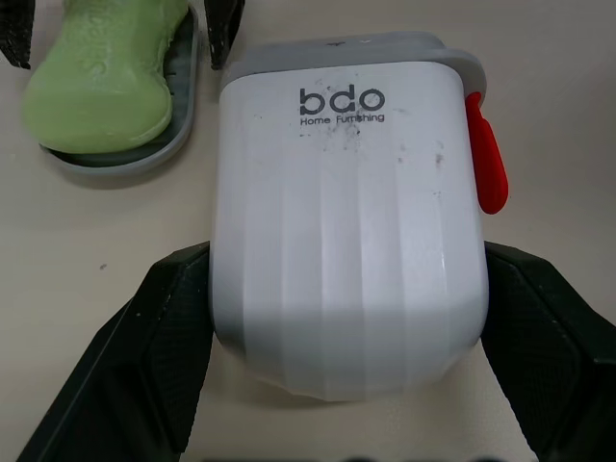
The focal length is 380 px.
### Guess how far the white soap case cover at pixel (346, 241) is from the lens. (in millimeters) A rough figure will do. Number only.
73

### Find the distance between pixel (343, 348) and the camera. (in millimeters) A rough figure will do. Number only.
69

### How far is pixel (211, 320) from where the picture was taken (millimeters)? A rough figure will do. Number only.
82

### Is it the case that pixel (381, 115) is closer to the camera than pixel (181, 108)?
Yes.

